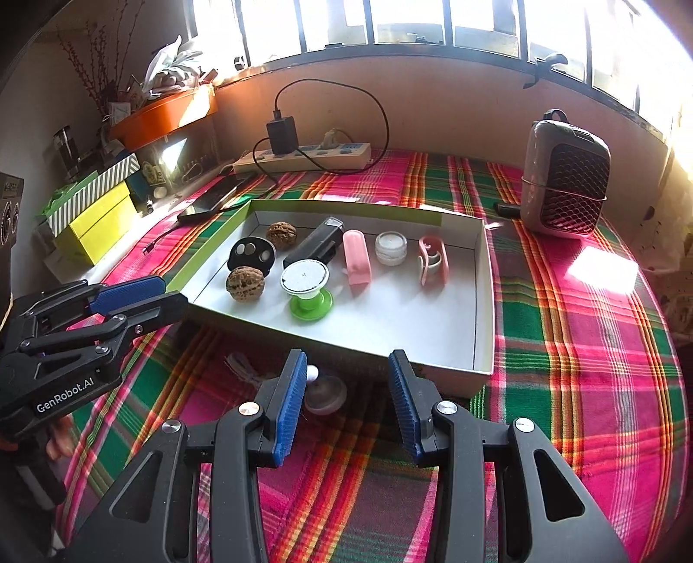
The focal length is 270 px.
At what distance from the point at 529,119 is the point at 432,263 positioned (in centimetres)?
39.6

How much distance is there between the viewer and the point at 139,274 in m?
0.271

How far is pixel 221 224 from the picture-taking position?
32.1 cm

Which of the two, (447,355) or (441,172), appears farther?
(441,172)

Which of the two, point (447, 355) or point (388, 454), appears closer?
point (388, 454)

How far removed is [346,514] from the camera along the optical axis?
103 millimetres

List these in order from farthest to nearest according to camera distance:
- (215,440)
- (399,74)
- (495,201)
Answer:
(399,74)
(495,201)
(215,440)

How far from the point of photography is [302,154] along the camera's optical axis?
0.406 metres

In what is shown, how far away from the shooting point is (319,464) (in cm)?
12.5

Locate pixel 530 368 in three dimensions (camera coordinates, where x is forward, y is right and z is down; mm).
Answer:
(144, 127, 53)

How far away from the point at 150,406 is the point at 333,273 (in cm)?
19.0

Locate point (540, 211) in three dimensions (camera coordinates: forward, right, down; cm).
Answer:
(21.6, 20.7, -8.4)

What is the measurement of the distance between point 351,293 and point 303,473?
5.29 inches

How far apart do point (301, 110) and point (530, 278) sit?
0.510 metres

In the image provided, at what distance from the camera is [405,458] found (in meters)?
0.123

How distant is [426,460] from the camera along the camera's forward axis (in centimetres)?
6.5

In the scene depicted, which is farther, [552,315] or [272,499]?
[552,315]

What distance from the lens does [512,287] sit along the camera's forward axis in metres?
0.196

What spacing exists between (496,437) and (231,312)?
0.205 m

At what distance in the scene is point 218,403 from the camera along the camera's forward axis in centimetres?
15.4

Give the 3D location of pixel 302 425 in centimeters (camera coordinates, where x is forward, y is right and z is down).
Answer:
(14.3, -2.5, 7.9)

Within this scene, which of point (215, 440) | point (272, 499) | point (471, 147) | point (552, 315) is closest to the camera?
point (215, 440)

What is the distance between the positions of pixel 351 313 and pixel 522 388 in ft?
0.439
